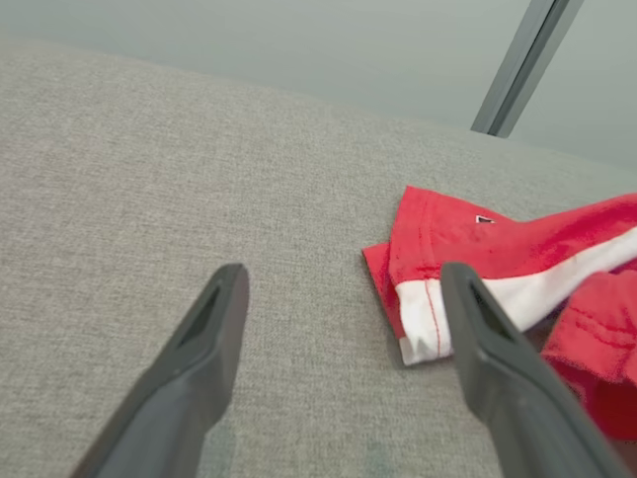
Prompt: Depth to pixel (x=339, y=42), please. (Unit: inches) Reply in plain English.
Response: It's roughly 21.5 inches from the lens.

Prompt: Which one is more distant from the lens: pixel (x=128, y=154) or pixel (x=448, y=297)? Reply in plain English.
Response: The farther one is pixel (x=128, y=154).

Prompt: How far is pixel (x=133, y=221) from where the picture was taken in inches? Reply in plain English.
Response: Close to 7.8 inches.

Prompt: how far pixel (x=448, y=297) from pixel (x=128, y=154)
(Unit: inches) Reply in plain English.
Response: About 7.4 inches.

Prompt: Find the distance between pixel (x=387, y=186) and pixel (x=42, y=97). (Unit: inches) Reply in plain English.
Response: Somewhere around 7.4 inches.

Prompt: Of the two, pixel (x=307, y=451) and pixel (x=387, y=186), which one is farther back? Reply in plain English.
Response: Pixel (x=387, y=186), by depth.

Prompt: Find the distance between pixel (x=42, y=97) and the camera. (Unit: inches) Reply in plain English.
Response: Roughly 10.2 inches from the viewpoint.

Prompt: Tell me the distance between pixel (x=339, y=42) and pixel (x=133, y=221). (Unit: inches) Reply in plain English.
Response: 16.6 inches or so.

